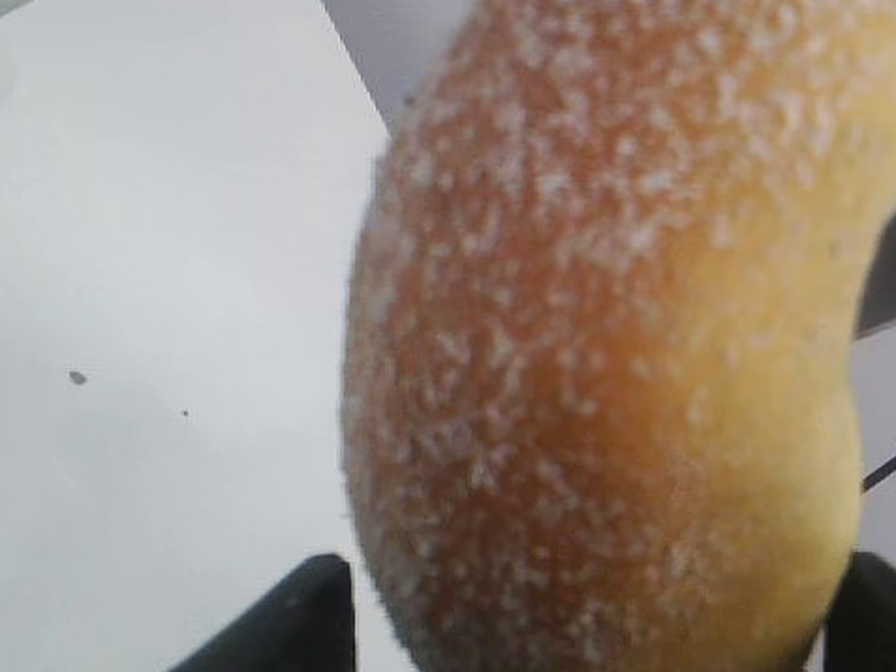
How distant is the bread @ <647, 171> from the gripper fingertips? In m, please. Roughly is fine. Around 0.06 m
